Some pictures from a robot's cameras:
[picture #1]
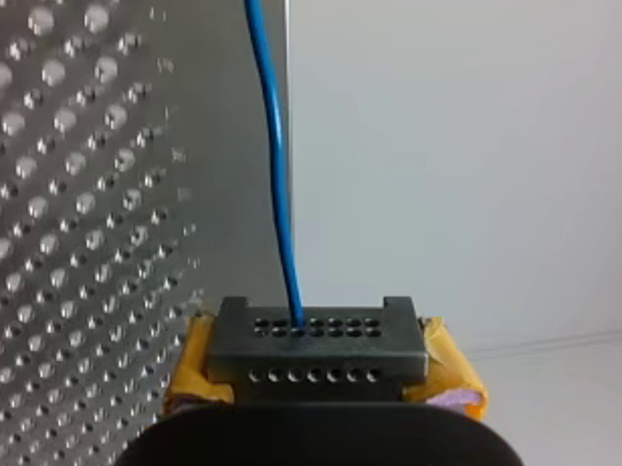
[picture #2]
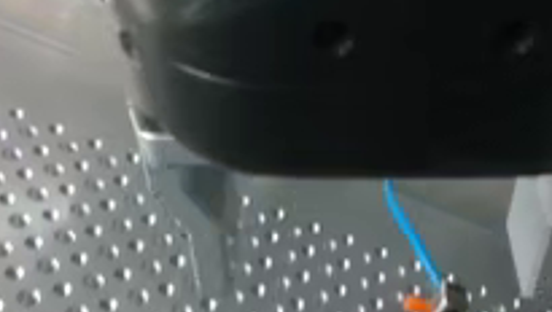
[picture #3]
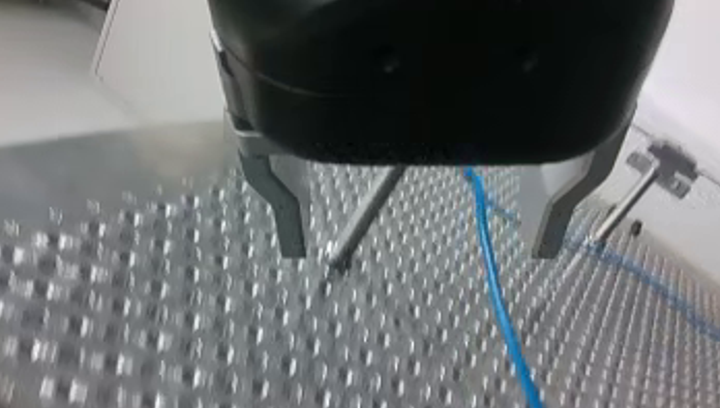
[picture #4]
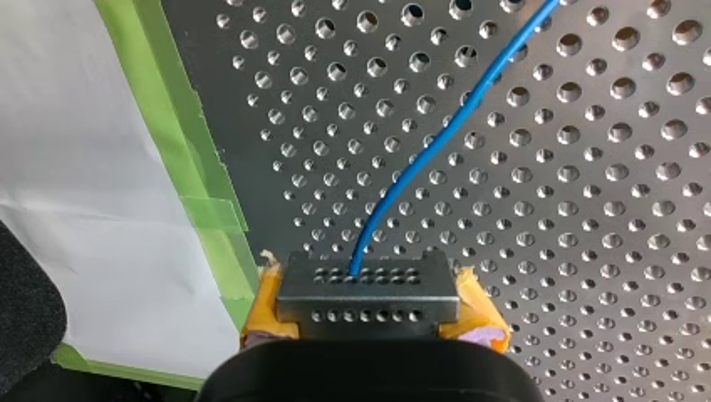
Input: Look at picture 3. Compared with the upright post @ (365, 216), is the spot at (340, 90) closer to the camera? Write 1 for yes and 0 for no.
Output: 1
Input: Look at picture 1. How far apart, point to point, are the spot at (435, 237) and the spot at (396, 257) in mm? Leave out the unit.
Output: 83
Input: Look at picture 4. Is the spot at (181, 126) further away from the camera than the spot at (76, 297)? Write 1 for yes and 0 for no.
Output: 0
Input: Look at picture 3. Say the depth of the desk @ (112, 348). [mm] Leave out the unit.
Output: 233
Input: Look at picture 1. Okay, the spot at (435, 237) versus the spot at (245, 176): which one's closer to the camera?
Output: spot at (245, 176)
